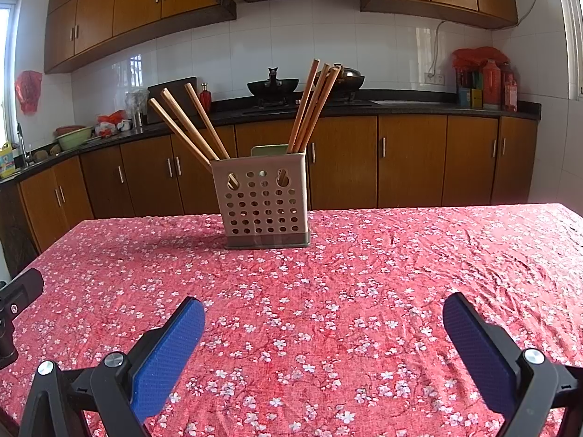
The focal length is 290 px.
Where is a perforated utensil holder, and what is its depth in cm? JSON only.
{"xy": [261, 192], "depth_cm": 38.9}
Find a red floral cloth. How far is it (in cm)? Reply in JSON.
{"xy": [326, 394], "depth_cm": 20.3}
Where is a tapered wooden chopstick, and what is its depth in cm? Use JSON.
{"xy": [290, 151], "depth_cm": 36.5}
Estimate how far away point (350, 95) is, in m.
1.623
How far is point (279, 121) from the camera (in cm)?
141.4
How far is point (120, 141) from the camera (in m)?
1.358
